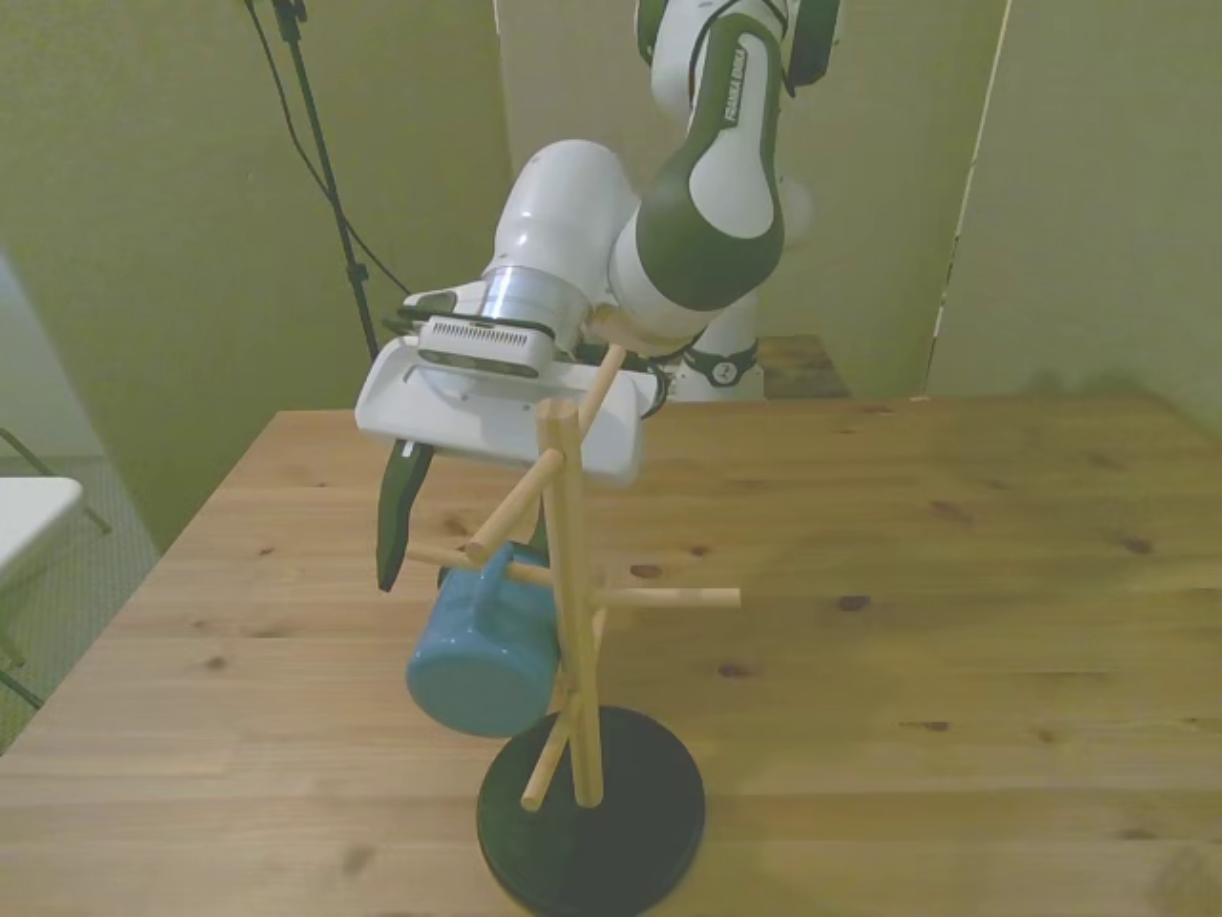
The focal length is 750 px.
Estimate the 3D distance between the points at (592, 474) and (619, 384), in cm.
6.2
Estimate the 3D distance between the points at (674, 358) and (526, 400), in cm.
14.1
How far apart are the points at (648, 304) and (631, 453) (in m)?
0.147
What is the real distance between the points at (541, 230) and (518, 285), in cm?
4.8
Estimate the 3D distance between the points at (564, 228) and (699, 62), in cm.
23.9
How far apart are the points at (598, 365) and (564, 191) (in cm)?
13.0
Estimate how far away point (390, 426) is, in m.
0.516
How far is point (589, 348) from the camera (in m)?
0.522
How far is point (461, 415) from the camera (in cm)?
50.3
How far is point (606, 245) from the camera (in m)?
0.544
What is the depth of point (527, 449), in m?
0.489
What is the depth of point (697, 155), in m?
0.611
